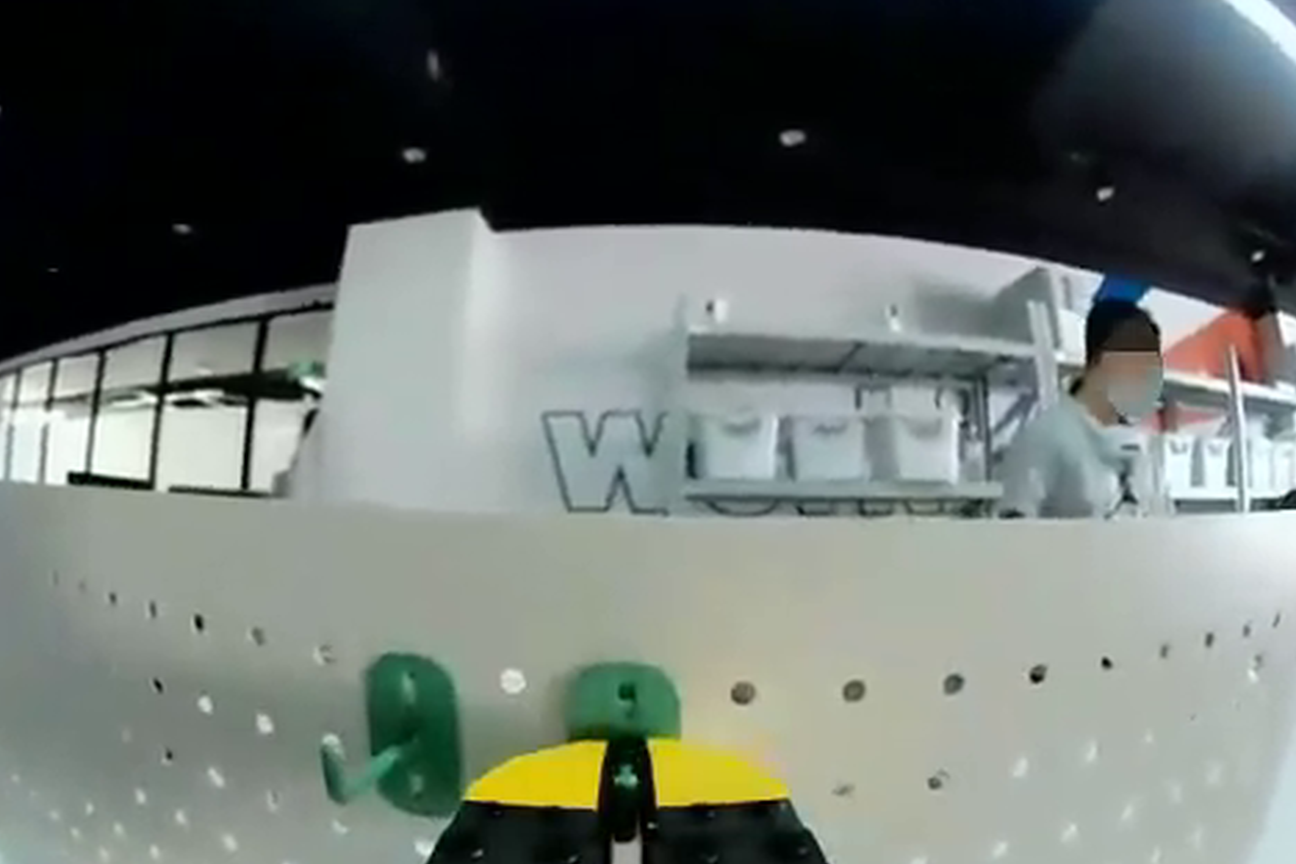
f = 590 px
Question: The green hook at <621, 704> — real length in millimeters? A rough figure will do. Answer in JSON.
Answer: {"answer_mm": 25}

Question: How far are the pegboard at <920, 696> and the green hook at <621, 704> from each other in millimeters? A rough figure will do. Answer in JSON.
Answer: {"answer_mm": 69}

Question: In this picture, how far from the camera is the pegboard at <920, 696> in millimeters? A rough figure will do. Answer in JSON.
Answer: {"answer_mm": 116}

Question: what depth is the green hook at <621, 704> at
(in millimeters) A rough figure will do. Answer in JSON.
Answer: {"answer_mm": 120}

